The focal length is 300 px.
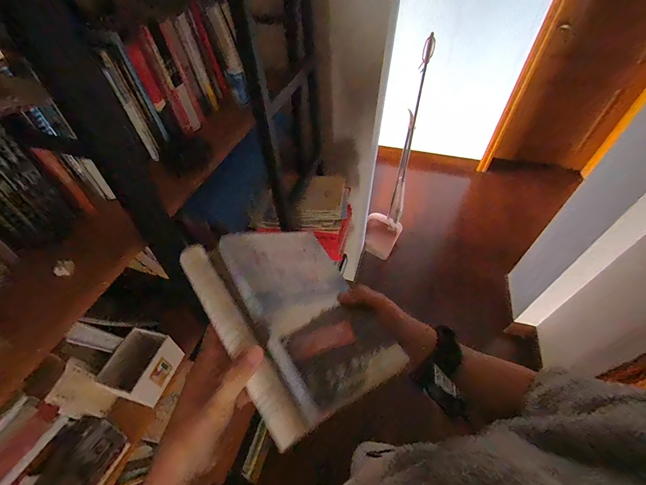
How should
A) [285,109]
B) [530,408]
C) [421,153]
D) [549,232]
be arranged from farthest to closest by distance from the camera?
[421,153] → [549,232] → [285,109] → [530,408]

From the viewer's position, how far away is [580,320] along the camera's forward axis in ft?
4.611

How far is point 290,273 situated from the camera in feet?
1.082

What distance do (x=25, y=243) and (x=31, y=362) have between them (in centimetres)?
19.0

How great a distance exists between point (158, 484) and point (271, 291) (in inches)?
6.71

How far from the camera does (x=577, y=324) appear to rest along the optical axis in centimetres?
142.3

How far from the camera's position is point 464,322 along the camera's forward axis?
182.6 centimetres

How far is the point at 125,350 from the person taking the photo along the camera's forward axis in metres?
0.619

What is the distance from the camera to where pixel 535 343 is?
5.236 feet

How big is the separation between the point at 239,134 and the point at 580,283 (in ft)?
4.992

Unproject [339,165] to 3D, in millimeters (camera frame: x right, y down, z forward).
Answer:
(64, -306, 1197)

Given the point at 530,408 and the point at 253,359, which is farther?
the point at 530,408

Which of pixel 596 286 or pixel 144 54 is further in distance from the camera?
pixel 596 286

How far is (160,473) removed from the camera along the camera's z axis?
0.233m

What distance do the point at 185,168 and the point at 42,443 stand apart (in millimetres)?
488

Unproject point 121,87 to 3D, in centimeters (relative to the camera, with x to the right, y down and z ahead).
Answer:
(-36.5, -28.0, 54.3)

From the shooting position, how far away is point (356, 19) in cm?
82.9

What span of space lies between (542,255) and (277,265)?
76.60 inches

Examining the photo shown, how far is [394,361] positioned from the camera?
0.294m

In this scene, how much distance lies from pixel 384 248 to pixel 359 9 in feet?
4.399

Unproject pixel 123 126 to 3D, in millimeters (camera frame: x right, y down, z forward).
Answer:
(-371, -216, 557)

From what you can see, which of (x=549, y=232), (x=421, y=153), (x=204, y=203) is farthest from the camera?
(x=421, y=153)

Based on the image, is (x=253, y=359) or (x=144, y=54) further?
(x=144, y=54)
